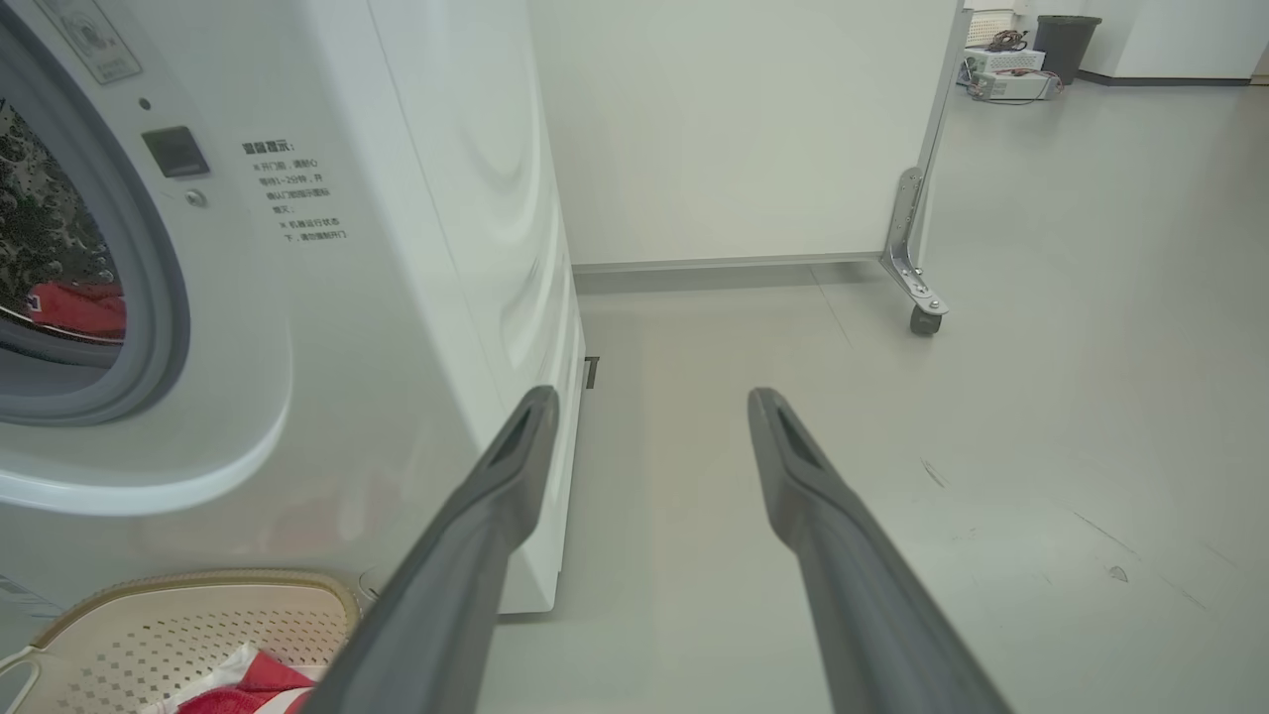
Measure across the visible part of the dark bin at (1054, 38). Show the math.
Actual size: about 22.9 cm
Opposite edges: (1036, 30), (1084, 53)
Size in the image = sqrt((1084 - 1036)^2 + (53 - 30)^2) = 53 px
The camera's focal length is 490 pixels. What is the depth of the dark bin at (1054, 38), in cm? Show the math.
Depth = focal length * actual size / size in the image = 490 * 22.9 / 53 = 211.7 cm
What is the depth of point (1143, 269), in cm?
88.9
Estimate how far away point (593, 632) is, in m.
0.46
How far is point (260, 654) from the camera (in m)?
0.41
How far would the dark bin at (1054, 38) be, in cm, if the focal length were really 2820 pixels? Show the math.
Depth = focal length * actual size / size in the image = 2820 * 22.9 / 53 = 1218.5 cm
